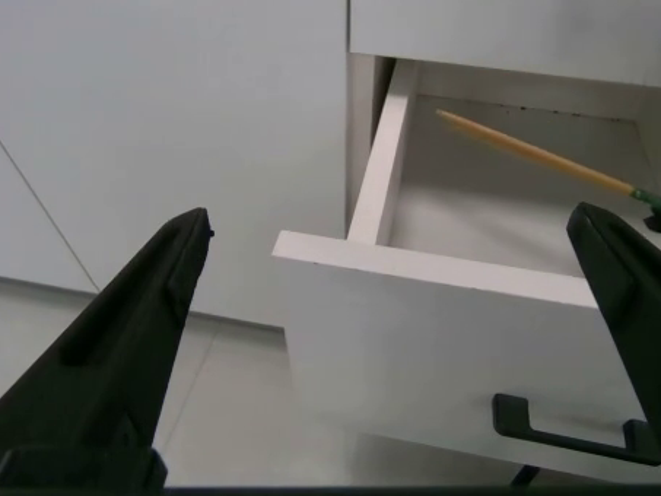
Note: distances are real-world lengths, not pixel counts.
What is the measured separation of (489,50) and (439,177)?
0.612 ft

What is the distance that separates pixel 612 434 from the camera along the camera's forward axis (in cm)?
27.3

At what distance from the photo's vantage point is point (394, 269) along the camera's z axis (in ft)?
0.703

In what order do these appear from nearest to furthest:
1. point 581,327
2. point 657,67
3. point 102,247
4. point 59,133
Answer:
1. point 581,327
2. point 657,67
3. point 59,133
4. point 102,247

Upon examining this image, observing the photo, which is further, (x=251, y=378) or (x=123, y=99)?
(x=251, y=378)

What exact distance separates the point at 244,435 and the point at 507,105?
1.830 feet

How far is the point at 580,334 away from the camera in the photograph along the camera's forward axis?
0.212m

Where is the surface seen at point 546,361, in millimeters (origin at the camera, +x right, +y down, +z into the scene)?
(109, 57, 233)

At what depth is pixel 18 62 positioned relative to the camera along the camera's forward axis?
0.412m

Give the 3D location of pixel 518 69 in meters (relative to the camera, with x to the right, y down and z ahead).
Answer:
(0.129, -0.122, 0.317)

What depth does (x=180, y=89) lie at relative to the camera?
394mm

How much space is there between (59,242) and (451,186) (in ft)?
1.590

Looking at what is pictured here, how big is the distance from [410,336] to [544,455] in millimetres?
159

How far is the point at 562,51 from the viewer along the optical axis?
11.83 inches

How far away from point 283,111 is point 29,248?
44.8cm

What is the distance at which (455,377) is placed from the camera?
0.264 metres

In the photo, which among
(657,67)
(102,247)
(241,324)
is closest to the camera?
(657,67)

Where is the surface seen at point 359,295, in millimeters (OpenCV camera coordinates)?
(14, 23, 227)

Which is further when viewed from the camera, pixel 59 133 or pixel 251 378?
pixel 251 378

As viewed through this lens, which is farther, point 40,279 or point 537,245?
point 40,279

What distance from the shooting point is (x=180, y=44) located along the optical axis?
36.4 cm

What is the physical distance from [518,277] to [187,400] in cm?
60.8

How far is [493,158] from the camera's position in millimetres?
509
